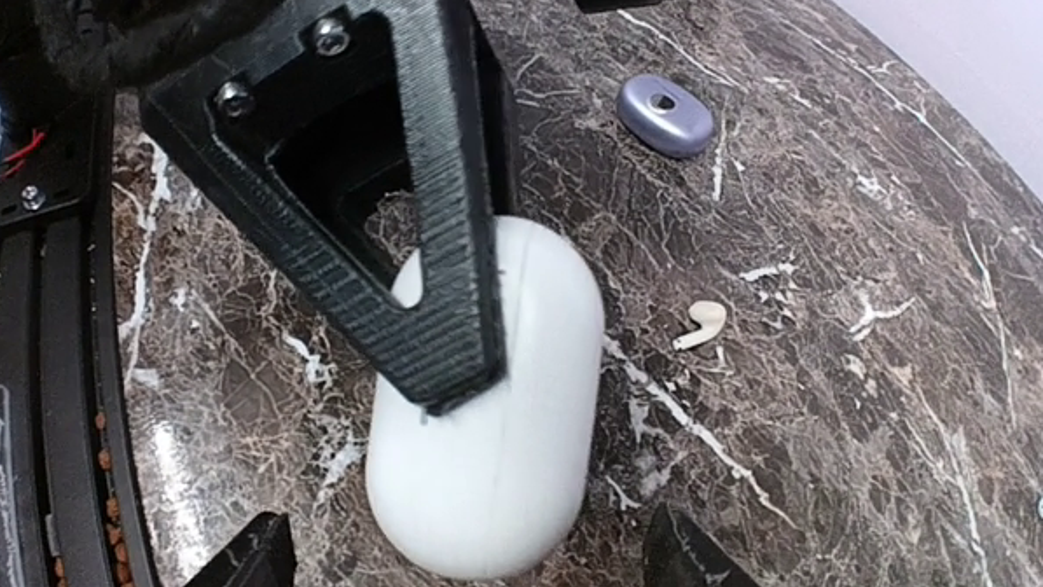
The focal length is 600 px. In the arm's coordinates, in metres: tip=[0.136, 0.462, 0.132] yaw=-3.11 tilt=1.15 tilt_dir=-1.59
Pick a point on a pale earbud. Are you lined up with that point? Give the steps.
Pale earbud: pixel (711, 315)
Where the gripper would land if it went straight down: (469, 546)
Offset right in the picture ≈ 0.126 m
Offset up in the picture ≈ 0.124 m
Picture right, in the arm's axes = (cos(yaw), sin(yaw)) = (cos(-3.11), sin(-3.11)) = (-1.000, -0.032)
Picture up, in the arm's axes = (-sin(yaw), cos(yaw)) = (0.032, -1.000)
Move = offset right × picture right + offset up × picture up = 0.126 × (-1.000, -0.032) + 0.124 × (0.032, -1.000) = (-0.122, -0.128) m
Goal = tip + move = (0.136, 0.462) + (-0.122, -0.128) = (0.014, 0.334) m
Length of the move = √((-0.122)² + (-0.128)²) = 0.177 m
Lined up (within 0.02 m)? 0.177 ≥ 0.02, so no
